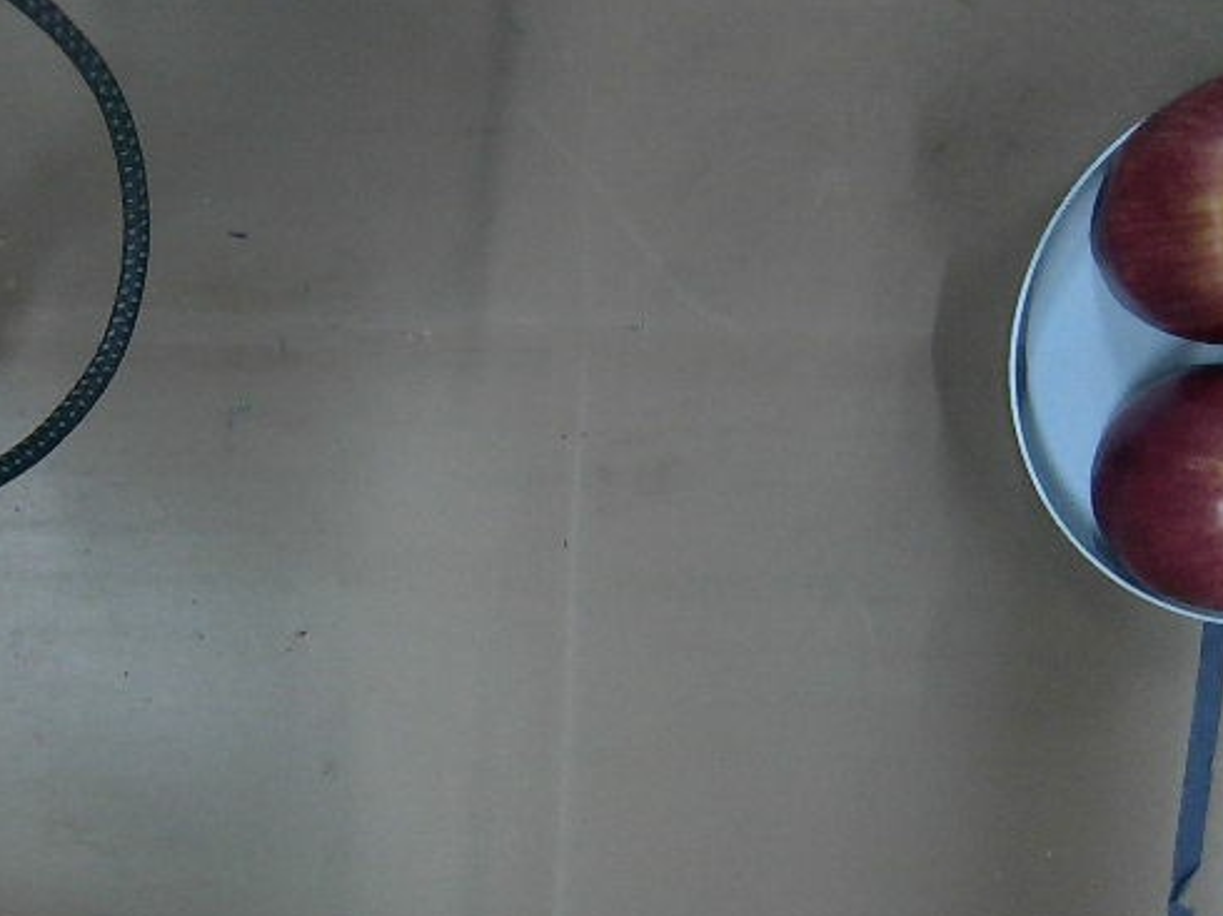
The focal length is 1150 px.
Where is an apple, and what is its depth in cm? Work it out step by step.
Pixel: (1184, 195)
Endpoints: (1180, 98), (1180, 335)
Span in pixels = 335 - 98 = 237 px
Real span: about 6.9 cm
Depth = focal length * real span / span in pixels = 1150 * 6.9 / 237 = 33.5 cm
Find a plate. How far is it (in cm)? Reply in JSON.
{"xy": [1084, 353], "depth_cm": 38.9}
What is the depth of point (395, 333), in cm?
39.9
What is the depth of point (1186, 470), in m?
0.342
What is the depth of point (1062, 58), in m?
0.382
